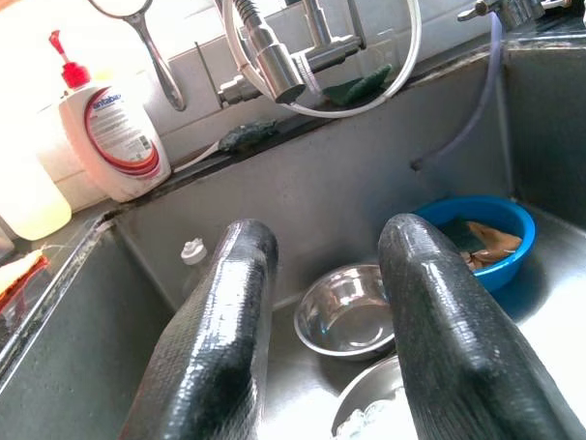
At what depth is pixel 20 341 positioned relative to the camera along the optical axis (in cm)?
27.7

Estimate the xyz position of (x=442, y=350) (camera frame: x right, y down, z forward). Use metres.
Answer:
(0.024, 0.021, 0.061)

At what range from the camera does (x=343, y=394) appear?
1.190ft

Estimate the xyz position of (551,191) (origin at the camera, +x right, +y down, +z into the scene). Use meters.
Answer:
(0.313, -0.034, 0.461)

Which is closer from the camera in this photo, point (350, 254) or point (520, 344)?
point (520, 344)

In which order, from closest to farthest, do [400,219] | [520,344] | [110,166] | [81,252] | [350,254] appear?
[520,344], [400,219], [81,252], [110,166], [350,254]

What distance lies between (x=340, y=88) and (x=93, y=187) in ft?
1.147

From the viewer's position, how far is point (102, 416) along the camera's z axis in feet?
1.021

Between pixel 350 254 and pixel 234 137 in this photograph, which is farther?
pixel 350 254

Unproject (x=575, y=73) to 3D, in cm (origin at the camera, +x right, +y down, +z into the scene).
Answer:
(27.3, -14.2, 36.6)

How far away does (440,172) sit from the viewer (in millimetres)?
511

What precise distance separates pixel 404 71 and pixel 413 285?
17.44 inches

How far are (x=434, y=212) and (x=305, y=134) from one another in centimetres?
20.1

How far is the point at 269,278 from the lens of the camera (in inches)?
3.17

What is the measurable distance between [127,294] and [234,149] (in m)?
0.205

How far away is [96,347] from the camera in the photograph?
0.338 meters

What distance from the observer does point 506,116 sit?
48.2 centimetres

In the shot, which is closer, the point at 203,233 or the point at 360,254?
the point at 203,233

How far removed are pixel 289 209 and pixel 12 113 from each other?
1.207 feet

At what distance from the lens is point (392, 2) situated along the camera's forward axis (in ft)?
1.536

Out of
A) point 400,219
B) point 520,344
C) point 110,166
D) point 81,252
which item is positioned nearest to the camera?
point 520,344

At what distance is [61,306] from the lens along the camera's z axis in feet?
1.056

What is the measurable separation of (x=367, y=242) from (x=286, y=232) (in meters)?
0.115
